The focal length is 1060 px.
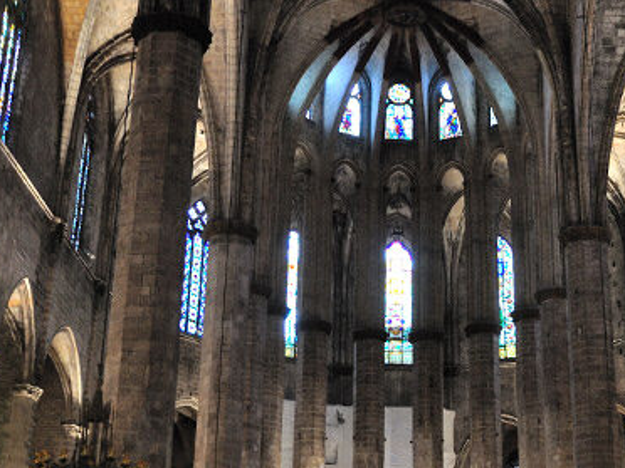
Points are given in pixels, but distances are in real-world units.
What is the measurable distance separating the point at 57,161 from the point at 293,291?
1463cm

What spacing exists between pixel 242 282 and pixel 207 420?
3431mm

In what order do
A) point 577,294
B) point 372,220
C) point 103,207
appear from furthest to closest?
1. point 372,220
2. point 103,207
3. point 577,294

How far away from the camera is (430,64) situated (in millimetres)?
35173

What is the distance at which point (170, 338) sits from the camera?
49.9 feet

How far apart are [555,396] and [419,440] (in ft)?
22.2

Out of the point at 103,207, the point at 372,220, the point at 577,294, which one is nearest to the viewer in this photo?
the point at 577,294

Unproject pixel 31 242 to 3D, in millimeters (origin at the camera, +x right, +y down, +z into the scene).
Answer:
(-5961, 201, 23866)

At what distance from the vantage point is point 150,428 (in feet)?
47.6

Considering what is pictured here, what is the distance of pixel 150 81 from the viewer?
16.6 metres

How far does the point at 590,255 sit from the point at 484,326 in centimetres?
791

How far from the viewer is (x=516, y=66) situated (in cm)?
3014

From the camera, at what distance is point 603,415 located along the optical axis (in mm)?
22801

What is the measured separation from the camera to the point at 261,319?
28.8m

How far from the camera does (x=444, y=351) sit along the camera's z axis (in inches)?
1526

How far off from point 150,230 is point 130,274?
0.67 m

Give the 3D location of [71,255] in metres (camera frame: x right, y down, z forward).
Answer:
(-5.82, 0.56, 27.09)

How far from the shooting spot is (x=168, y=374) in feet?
49.2

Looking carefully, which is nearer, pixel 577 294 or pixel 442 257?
pixel 577 294

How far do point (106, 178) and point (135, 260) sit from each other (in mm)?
14245

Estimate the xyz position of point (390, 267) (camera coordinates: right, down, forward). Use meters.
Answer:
(2.98, 1.28, 40.24)

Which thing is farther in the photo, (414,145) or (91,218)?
(414,145)
